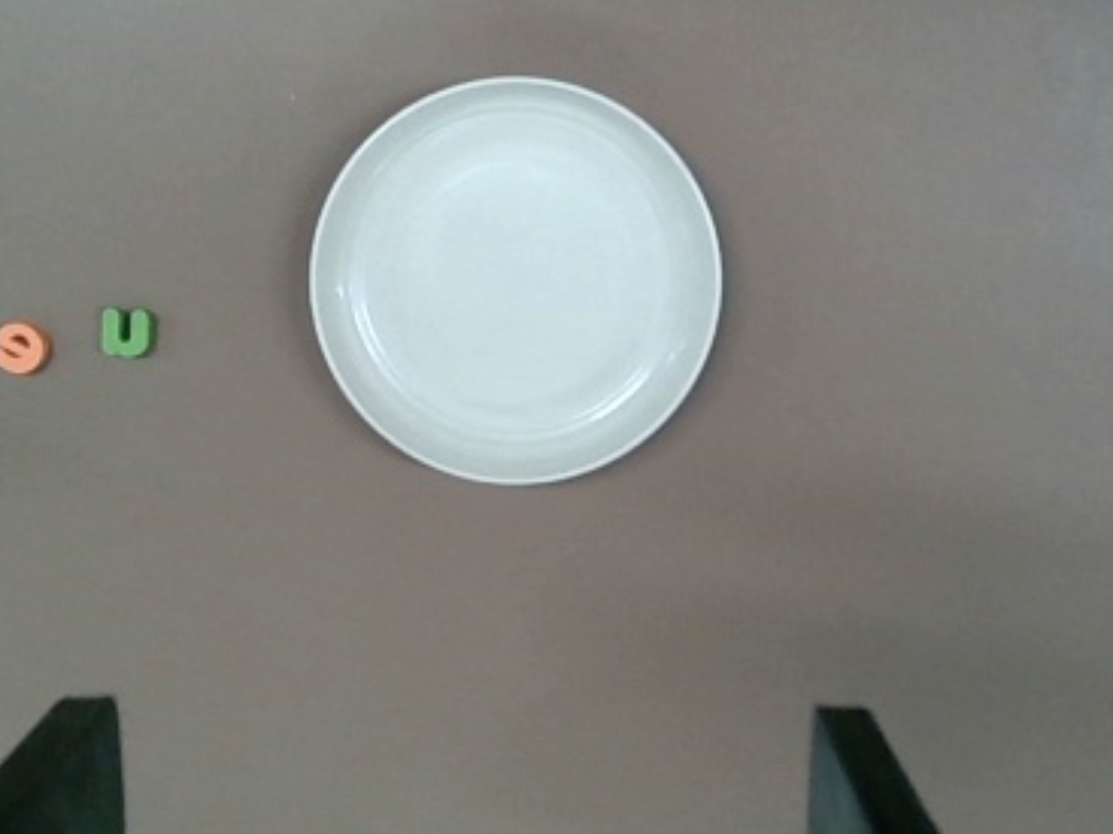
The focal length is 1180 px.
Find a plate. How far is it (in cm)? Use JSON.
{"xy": [517, 256], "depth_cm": 58.3}
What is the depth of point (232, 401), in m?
0.599
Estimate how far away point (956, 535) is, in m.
0.613
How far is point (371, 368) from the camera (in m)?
0.585
